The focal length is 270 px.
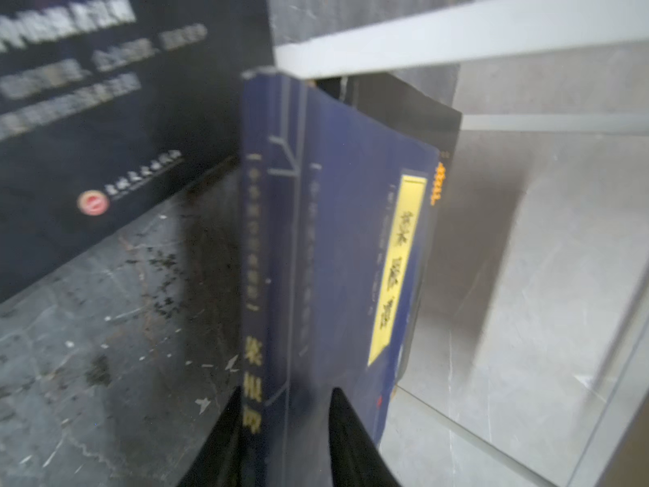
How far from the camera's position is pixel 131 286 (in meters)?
0.099

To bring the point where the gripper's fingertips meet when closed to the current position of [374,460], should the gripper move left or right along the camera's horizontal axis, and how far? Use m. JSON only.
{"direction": "right", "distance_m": 0.024}

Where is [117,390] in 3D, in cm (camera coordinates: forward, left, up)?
(10.5, 8.7, -5.8)

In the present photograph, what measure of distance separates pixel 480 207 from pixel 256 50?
370mm

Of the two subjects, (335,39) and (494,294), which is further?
(494,294)

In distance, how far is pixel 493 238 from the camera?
389mm

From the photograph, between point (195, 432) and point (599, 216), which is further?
point (599, 216)

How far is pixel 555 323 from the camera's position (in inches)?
14.60

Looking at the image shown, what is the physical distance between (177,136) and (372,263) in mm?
83

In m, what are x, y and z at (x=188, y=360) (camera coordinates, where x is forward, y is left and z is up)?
(0.130, 0.069, -0.055)

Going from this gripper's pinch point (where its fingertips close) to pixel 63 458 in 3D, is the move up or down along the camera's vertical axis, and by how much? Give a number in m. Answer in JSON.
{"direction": "down", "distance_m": 0.027}

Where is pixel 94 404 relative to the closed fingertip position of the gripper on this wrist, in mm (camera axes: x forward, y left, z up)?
(5, 79, -10)

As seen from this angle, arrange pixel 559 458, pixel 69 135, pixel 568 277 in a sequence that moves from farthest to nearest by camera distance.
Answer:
pixel 559 458 → pixel 568 277 → pixel 69 135

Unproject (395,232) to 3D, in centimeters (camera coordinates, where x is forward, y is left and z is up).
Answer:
(13.2, -3.2, 0.5)

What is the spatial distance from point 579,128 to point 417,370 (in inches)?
14.80

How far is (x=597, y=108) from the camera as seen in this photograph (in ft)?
1.056

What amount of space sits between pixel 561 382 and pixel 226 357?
16.75 inches

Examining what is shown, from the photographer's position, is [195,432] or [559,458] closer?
[195,432]

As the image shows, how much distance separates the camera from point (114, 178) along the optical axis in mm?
69

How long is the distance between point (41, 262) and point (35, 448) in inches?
3.00

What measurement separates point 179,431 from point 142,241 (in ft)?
0.332

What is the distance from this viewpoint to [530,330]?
38.6 cm

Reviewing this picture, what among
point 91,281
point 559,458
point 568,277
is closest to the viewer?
point 91,281

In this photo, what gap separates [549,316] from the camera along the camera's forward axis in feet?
1.224

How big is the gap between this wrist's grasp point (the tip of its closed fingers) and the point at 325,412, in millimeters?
15

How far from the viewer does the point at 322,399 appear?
9.4 centimetres

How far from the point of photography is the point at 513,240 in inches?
14.90
